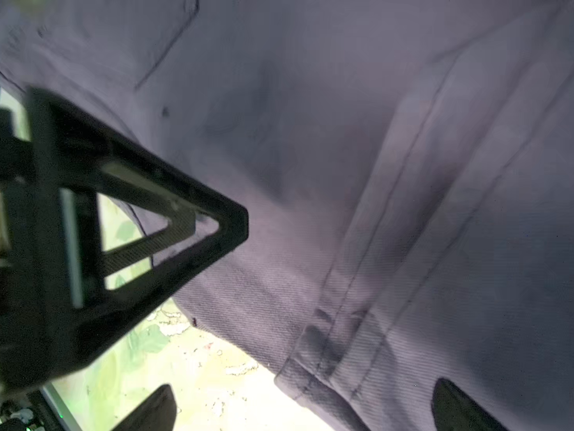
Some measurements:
Advance the TCP 2.7 inches along its approach direction: would it remain short of the point @ (488,203)? Write 1 for yes and 0 for no.
0
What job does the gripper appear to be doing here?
Probably handling or folding a garment
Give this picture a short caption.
Gripper above a dark stitched garment
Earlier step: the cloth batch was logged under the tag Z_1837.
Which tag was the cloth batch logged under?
Z_1837
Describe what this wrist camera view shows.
A dark greyish-purple piece of clothing with stitched seams fills most of the view, lying on a pale surface with green and yellowish patches. A black, triangular frame-like part reaches in from the left, and two dark tips show at the bottom edge.
What would it take, sideways and vertically, for the arm to point at the point @ (488,203)? No need to be exact.
Go 3 inches right and 2 inches up.
